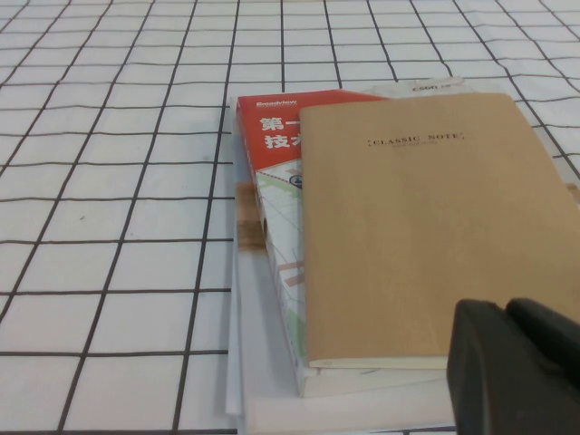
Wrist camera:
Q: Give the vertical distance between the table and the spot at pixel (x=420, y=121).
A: approx. 34mm
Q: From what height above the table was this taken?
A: approx. 216mm
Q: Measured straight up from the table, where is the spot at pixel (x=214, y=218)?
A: approx. 0mm
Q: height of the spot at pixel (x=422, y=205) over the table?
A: approx. 34mm
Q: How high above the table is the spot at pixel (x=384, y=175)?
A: approx. 33mm
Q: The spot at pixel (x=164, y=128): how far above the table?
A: approx. 0mm
